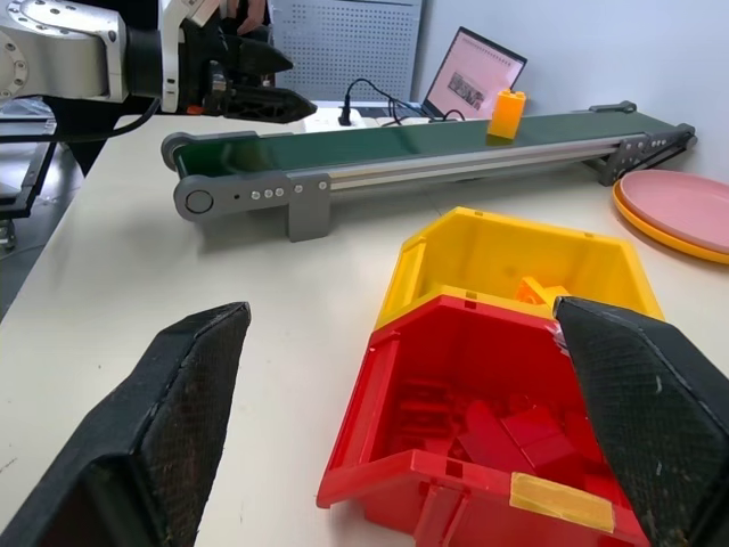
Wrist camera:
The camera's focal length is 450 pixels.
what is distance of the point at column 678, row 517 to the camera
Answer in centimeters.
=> Approximately 6.3 centimeters.
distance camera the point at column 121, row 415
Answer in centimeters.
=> 6.1 centimeters, roughly.
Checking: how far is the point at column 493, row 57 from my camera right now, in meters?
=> The depth is 1.071 meters.
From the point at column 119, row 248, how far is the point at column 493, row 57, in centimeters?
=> Straight line: 98.7 centimeters.
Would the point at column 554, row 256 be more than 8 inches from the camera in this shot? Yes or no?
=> yes
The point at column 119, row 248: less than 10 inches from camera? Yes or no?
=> no
